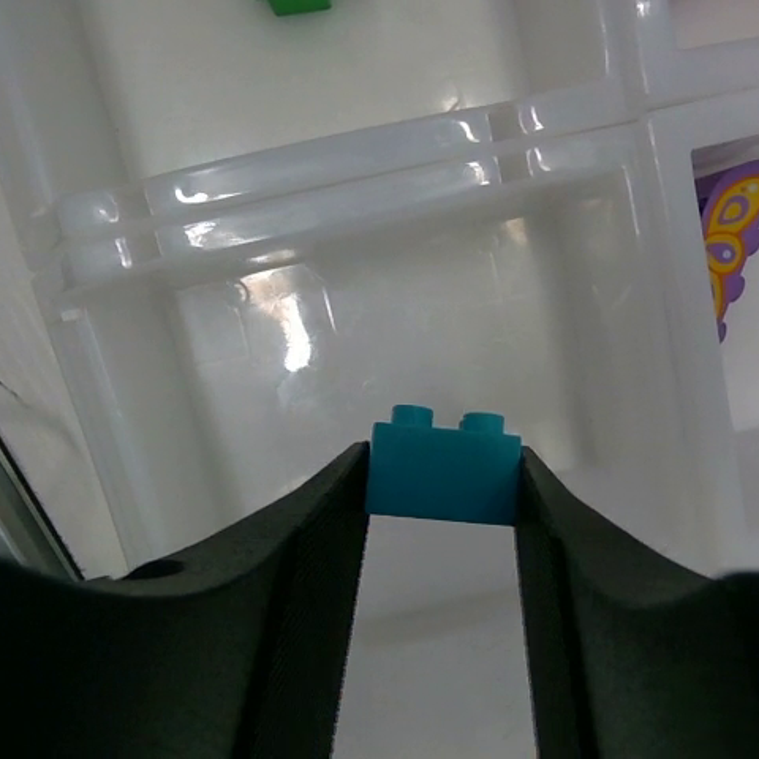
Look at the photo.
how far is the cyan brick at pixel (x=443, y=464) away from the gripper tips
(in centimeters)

1.6 centimeters

